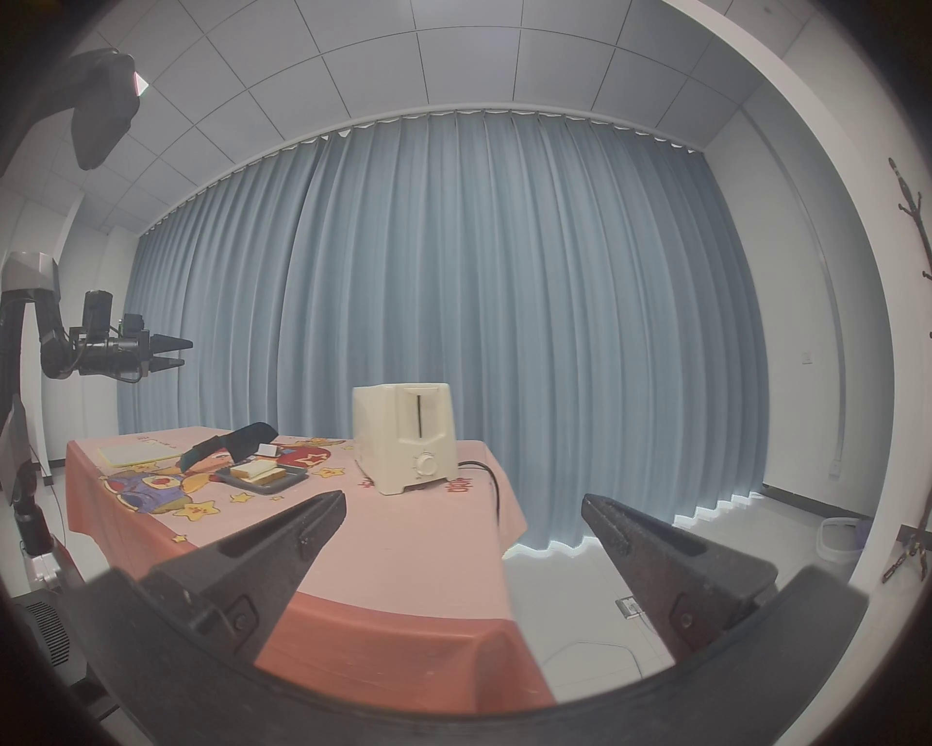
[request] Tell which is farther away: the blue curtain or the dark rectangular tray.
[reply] the blue curtain
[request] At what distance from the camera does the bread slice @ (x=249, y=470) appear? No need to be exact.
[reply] roughly 32 centimeters
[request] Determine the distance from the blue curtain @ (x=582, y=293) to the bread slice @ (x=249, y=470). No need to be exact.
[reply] roughly 143 centimeters
